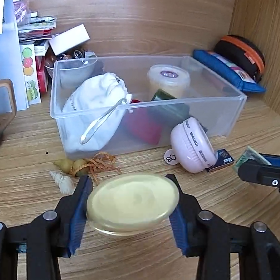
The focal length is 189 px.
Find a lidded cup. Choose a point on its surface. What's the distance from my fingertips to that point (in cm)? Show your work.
Where the fingertips would meet: pixel (128, 181), depth ≈ 13.1 cm
Lidded cup: pixel (168, 79), depth ≈ 26.7 cm
Ahead = object depth - fingertip depth = 26.7 - 13.1 = 13.6 cm
Right of the fingertips ≈ 6.0 cm
Down from the fingertips ≈ -11.3 cm
Distance = √(ahead² + right² + down²) = √(13.6² + 6.0² + (-11.3)²) = 18.7 cm
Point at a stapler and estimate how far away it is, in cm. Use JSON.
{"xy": [250, 158], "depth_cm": 15.2}
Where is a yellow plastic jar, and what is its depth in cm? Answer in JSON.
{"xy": [132, 203], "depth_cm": 9.3}
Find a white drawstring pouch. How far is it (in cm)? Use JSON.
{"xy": [98, 108], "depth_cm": 17.7}
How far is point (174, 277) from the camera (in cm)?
12.4
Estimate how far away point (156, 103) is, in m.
0.194
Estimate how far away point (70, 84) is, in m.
0.318
